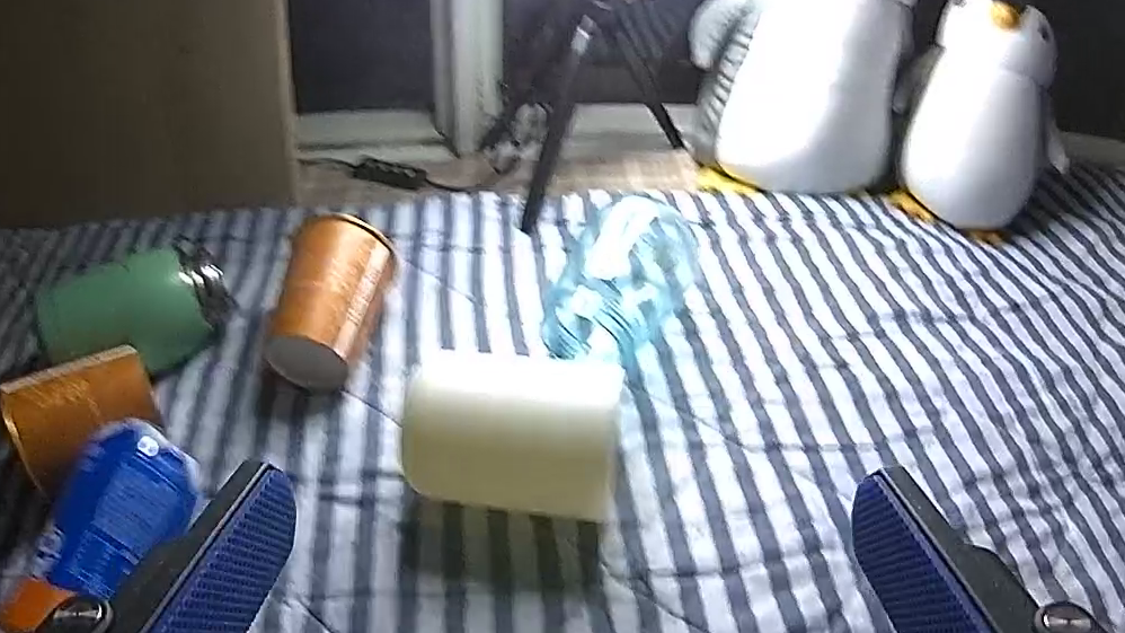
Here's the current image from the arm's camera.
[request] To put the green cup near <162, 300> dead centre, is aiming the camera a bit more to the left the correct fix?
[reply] yes
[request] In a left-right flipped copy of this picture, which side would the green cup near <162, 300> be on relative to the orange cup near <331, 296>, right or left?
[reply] right
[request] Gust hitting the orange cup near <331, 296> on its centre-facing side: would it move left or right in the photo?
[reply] left
